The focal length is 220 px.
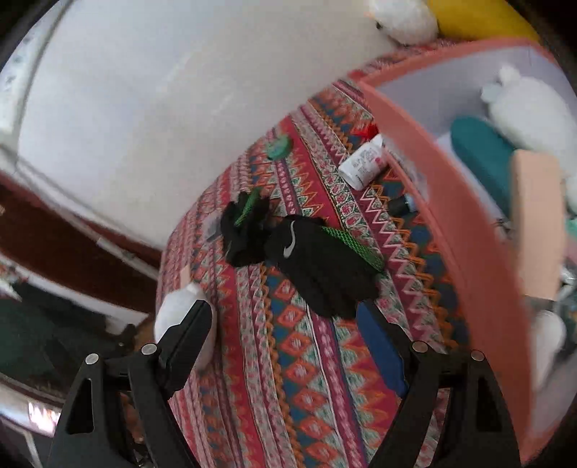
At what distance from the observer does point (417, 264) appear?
0.216 metres

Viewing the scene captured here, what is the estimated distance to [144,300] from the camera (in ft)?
5.196

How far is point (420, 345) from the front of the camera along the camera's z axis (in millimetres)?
72

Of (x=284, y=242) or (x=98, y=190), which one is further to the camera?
(x=98, y=190)

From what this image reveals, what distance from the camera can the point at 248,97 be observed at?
0.503 m

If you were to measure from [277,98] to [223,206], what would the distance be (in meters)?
0.338

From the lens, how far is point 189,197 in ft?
2.454

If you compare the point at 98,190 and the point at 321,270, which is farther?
the point at 98,190

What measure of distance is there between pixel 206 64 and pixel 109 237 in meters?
0.775

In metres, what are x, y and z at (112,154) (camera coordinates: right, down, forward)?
(-0.565, -0.298, 0.525)

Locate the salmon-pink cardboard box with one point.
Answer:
(465,230)

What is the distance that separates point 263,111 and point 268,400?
0.666 metres

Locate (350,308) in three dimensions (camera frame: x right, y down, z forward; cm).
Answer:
(7.6, 7.3, 24.1)

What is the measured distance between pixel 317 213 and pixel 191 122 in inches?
18.89

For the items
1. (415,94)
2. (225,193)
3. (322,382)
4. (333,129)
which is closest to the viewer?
(415,94)

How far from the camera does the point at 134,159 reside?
56.8cm

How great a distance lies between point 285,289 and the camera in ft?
1.065

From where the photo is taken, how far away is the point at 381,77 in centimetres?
16.0
